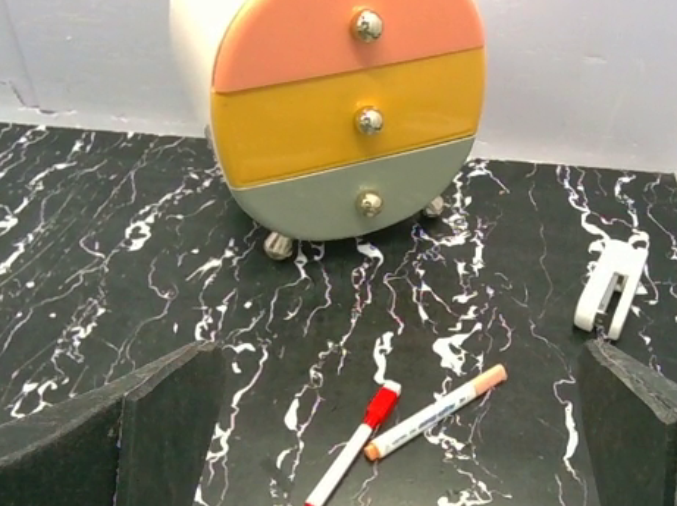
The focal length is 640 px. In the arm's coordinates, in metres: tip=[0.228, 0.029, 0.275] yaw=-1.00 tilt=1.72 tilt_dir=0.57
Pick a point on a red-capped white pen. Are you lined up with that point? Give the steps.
Red-capped white pen: pixel (388, 393)
Spot straight below the gripper: below the image
Error right in the image ~ -0.012 m
Error up in the image ~ 0.186 m
Image right, in the arm's axes = (cos(yaw), sin(yaw)) = (cos(-1.00), sin(-1.00)) = (0.540, -0.841)
Image up, in the arm's axes = (-sin(yaw), cos(yaw)) = (0.841, 0.540)
Move = error right * image right + error up * image up = -0.012 * (0.540, -0.841) + 0.186 * (0.841, 0.540) = (0.150, 0.111) m
New position = tip + move = (0.228, 0.029) + (0.150, 0.111) = (0.378, 0.140) m
Length of the move = sqrt(0.150**2 + 0.111**2) = 0.187 m
Lined up (within 0.02 m)? 0.187 >= 0.02, so no
